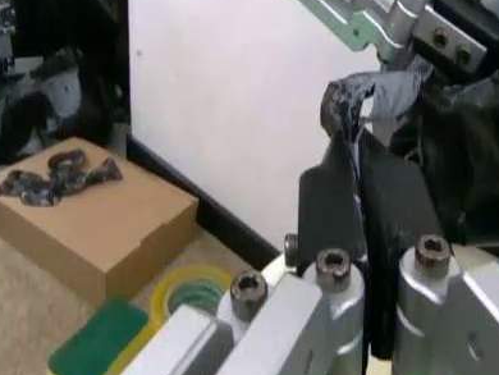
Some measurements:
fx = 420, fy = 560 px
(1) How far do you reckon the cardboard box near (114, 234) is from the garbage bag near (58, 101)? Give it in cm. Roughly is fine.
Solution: Approximately 32 cm.
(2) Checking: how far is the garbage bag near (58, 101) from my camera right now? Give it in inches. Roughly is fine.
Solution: Around 32 in.
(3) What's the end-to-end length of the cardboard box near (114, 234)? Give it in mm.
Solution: close to 295 mm
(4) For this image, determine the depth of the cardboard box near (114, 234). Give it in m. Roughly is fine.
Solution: 0.61 m.
